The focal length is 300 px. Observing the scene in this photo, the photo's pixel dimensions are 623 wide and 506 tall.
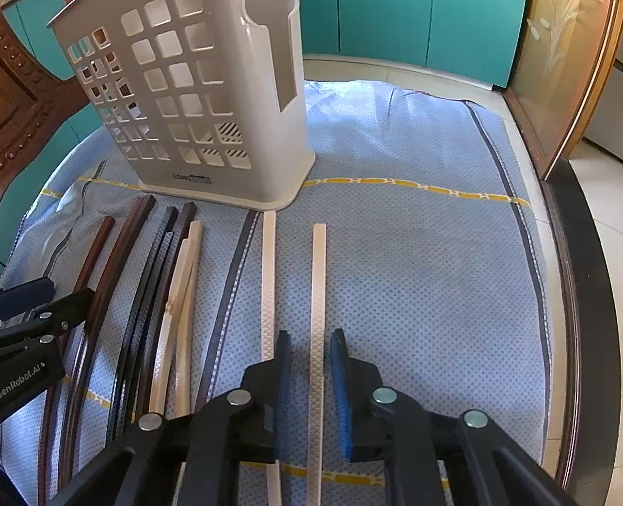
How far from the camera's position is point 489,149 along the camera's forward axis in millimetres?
181

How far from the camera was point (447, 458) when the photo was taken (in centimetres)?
6.1

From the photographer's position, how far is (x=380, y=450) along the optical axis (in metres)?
0.06

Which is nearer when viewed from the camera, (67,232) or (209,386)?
(209,386)

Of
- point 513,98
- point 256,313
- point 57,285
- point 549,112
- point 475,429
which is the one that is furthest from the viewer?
point 513,98

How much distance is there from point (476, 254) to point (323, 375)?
0.319 feet

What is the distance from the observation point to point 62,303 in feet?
0.40

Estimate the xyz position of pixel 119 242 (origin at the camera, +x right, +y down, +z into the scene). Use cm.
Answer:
(-12.9, -0.8, 17.1)

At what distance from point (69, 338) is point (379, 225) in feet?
0.66

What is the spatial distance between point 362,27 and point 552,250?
117.0 centimetres

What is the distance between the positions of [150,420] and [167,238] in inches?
4.89

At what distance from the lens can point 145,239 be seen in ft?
0.57

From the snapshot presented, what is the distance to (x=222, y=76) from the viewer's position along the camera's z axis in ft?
0.34

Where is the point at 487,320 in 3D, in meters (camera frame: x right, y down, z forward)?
(0.082, 0.031, 0.119)

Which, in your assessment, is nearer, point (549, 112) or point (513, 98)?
point (549, 112)

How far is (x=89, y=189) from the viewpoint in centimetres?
20.7

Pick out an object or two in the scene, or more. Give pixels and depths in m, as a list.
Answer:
- grey plastic holder (201, 96): 0.116 m

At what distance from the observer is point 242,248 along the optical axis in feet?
0.52
